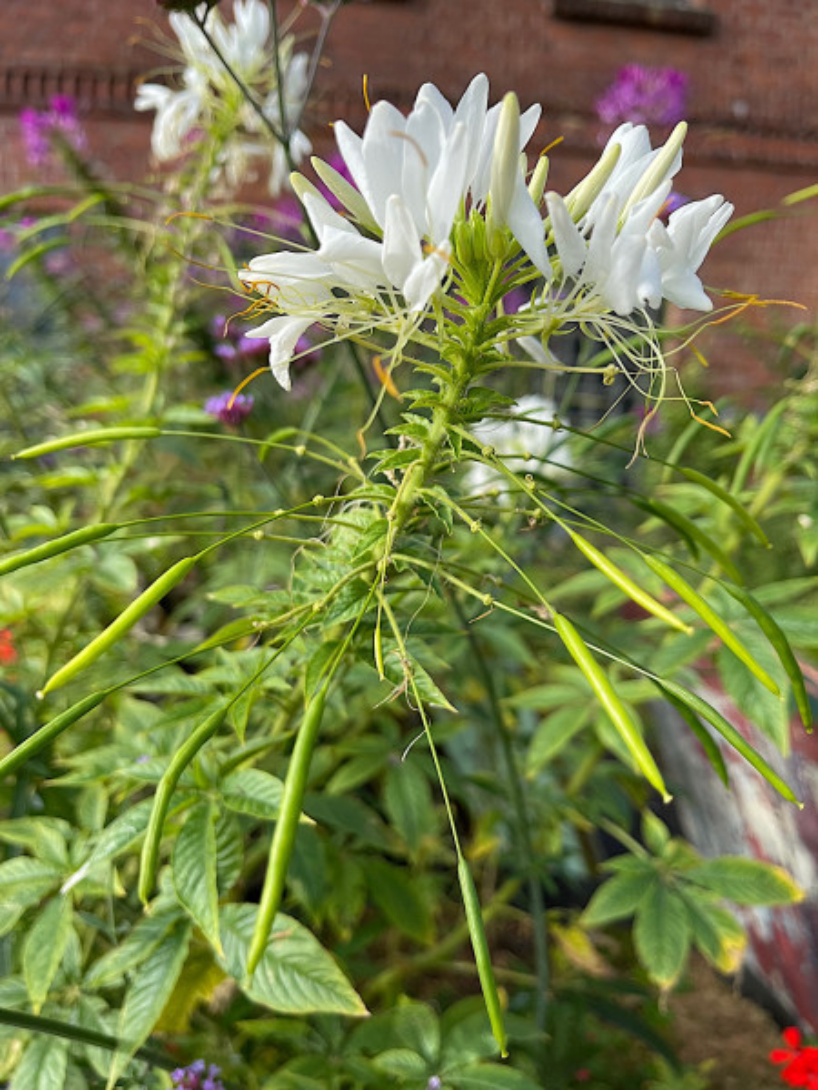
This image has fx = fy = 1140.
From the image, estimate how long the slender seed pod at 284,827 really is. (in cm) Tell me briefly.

Probably 6.8 centimeters.

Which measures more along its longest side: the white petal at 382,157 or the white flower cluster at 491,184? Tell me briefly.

The bigger one is the white flower cluster.

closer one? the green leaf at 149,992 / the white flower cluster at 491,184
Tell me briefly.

I'd say the white flower cluster.

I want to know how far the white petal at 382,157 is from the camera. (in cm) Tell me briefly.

The camera is 29.5 centimeters from the white petal at 382,157.

